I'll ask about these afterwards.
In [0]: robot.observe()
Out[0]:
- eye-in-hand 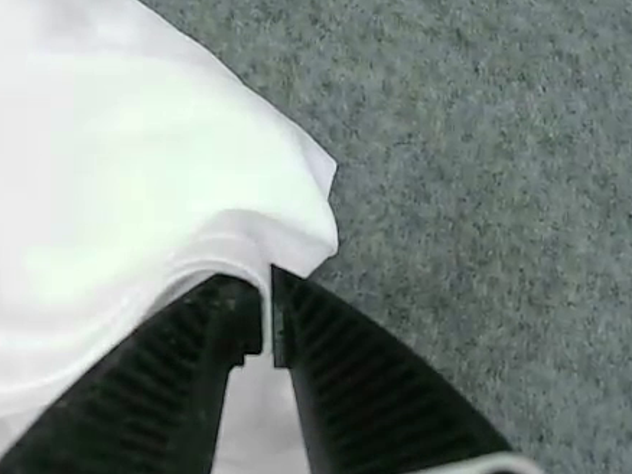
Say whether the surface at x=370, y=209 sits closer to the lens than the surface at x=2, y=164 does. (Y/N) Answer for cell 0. N.
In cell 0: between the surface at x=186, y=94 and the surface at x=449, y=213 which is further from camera The surface at x=449, y=213.
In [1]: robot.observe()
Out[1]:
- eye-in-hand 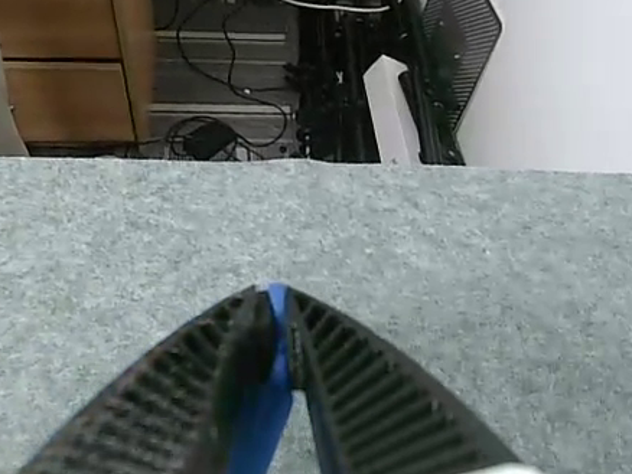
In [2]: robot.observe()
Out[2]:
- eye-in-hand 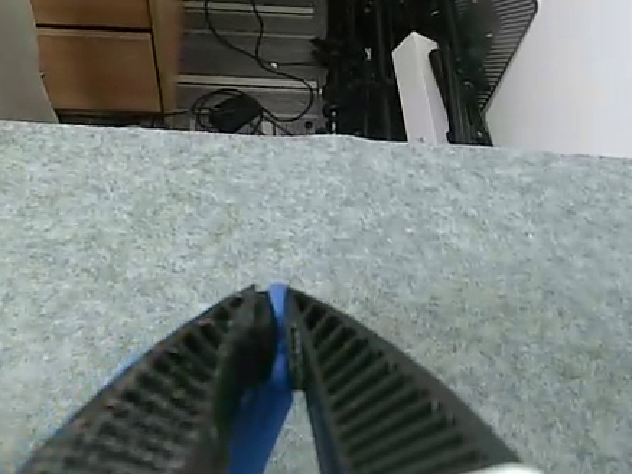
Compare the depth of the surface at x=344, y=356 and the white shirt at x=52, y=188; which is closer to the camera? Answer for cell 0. The surface at x=344, y=356.
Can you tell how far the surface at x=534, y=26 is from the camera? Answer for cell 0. 260 mm.
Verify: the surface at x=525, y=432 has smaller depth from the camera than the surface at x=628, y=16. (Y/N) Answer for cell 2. Y.
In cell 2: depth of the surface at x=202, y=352 111 mm.
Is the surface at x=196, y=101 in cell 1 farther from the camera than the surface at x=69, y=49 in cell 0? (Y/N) Y.
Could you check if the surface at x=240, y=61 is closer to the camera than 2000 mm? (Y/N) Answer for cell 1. Y.
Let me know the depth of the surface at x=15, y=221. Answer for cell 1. 330 mm.
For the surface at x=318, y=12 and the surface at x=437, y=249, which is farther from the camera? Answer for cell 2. The surface at x=318, y=12.
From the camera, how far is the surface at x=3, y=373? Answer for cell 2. 292 mm.
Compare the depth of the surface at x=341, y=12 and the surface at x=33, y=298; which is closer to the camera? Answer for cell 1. The surface at x=33, y=298.
